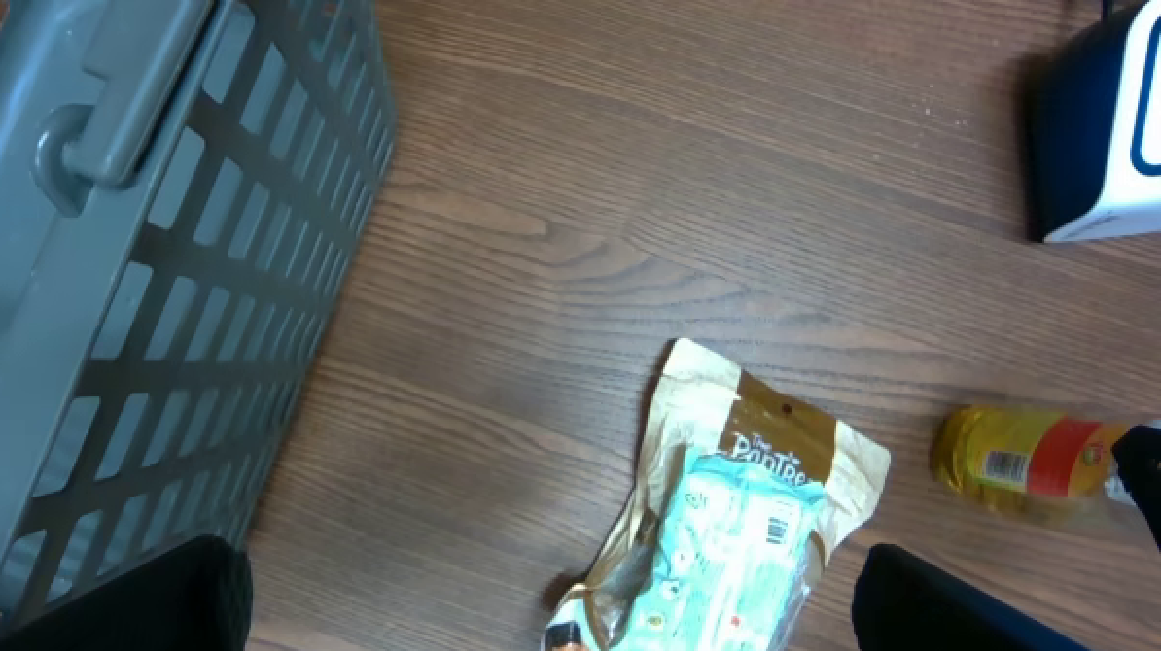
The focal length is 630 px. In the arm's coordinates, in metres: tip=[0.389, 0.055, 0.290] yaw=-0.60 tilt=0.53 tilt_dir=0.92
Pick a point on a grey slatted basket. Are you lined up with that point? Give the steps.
Grey slatted basket: at (152, 253)
Going straight down, the gripper lands at: (524, 440)
Error right in the image ≈ -0.102 m
Error up in the image ≈ 0.065 m
Image right, in the arm's axes = (cos(yaw), sin(yaw)) = (cos(-0.60), sin(-0.60)) = (0.825, -0.565)
Image up, in the arm's axes = (-sin(yaw), cos(yaw)) = (0.565, 0.825)
Move = error right × image right + error up × image up = -0.102 × (0.825, -0.565) + 0.065 × (0.565, 0.825) = (-0.047, 0.111) m
Target = tip + move = (0.389, 0.055) + (-0.047, 0.111) = (0.342, 0.166) m
Length of the move = √((-0.047)² + 0.111²) = 0.121 m
Lined up (within 0.02 m)? 0.121 ≥ 0.02, so no
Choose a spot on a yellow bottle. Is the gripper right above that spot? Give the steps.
Yellow bottle: at (1006, 457)
Going straight down, the gripper lands at: (524, 440)
Error right in the image ≈ 0.262 m
Error up in the image ≈ -0.005 m
Image right, in the arm's axes = (cos(yaw), sin(yaw)) = (cos(-0.60), sin(-0.60)) = (0.825, -0.565)
Image up, in the arm's axes = (-sin(yaw), cos(yaw)) = (0.565, 0.825)
Move = error right × image right + error up × image up = 0.262 × (0.825, -0.565) + (-0.005) × (0.565, 0.825) = (0.213, -0.152) m
Target = tip + move = (0.389, 0.055) + (0.213, -0.152) = (0.602, -0.097) m
Length of the move = √(0.213² + (-0.152)²) = 0.262 m
Lined up (within 0.02 m)? 0.262 ≥ 0.02, so no
